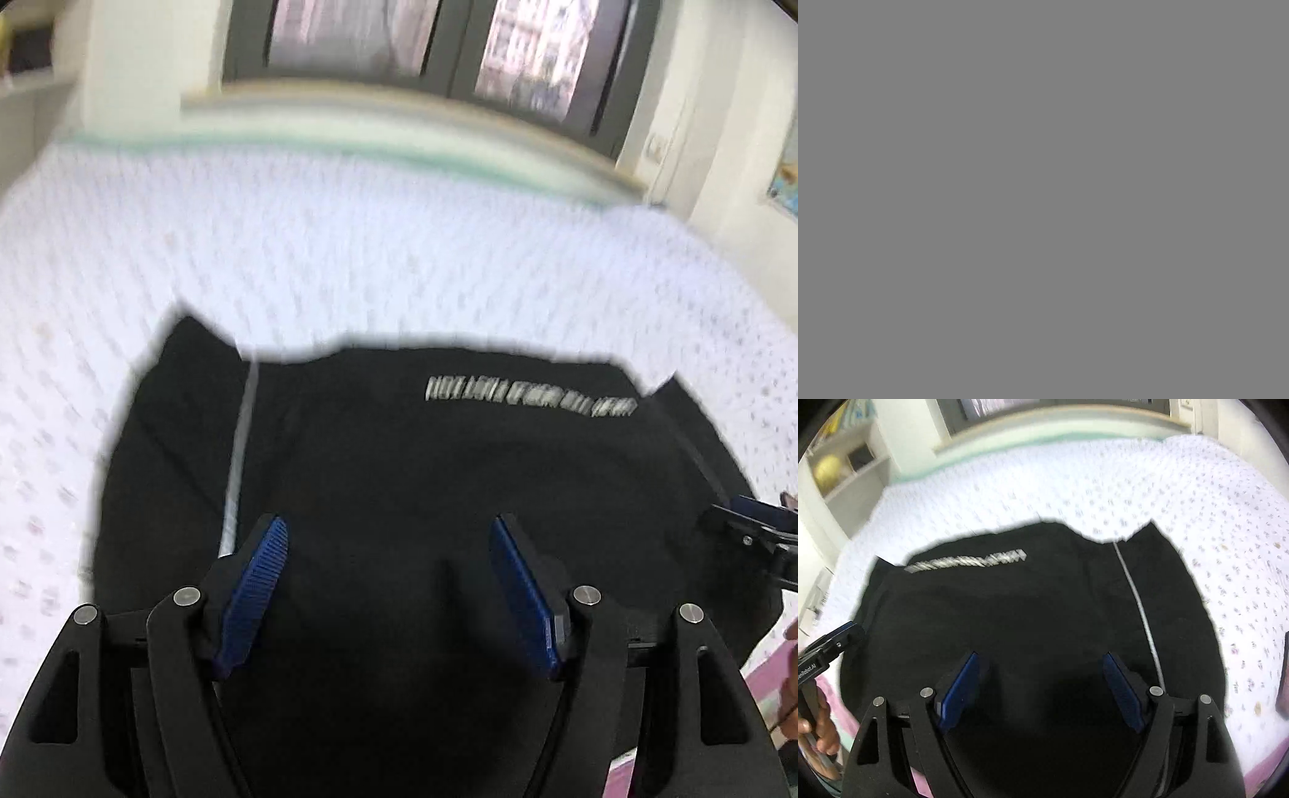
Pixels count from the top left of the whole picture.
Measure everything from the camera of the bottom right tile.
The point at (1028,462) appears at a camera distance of 55.4 centimetres.
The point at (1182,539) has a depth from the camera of 24.3 centimetres.
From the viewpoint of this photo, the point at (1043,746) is 9.3 centimetres away.
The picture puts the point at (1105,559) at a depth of 17.5 centimetres.
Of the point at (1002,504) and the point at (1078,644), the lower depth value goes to the point at (1078,644).
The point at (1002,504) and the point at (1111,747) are 47.8 centimetres apart.
